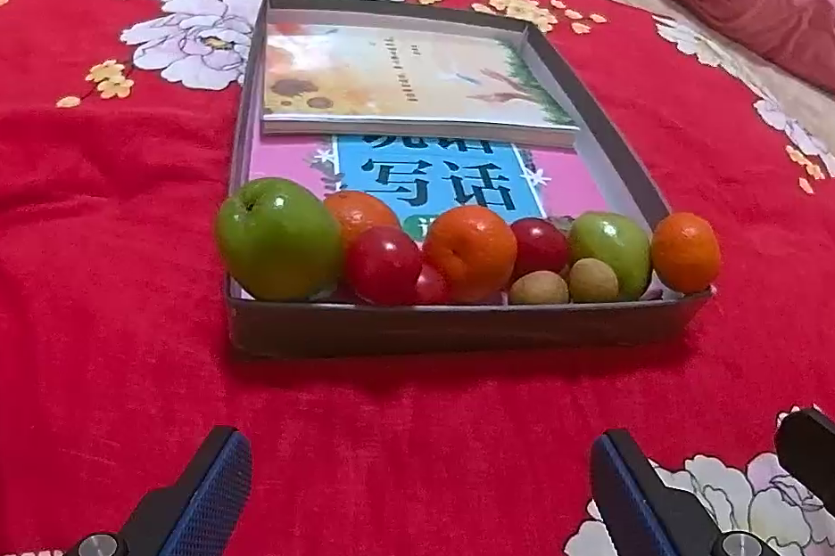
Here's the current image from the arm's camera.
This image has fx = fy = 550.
[request] When handing tools across in bottom-to-top image order, which of the orange seen at (x=361, y=214) or the yellow-covered book passes over first?
[reply] the orange
[request] Which way should the camera pan to push the large green apple seen at (x=277, y=239) further from the centre of the view, left or right?
[reply] right
[request] Starting at the middle of the photo, does the path to the large green apple seen at (x=277, y=239) head away from or towards the left border?
[reply] towards
[request] From the camera's view, to catch the orange seen at (x=361, y=214) before it topples sideways into the smaller green apple seen at (x=610, y=250), put the support on its left or right side?
[reply] right
[request] Does reaching the large green apple seen at (x=277, y=239) with the camera take a longer move than reaching the yellow-covered book?
[reply] no
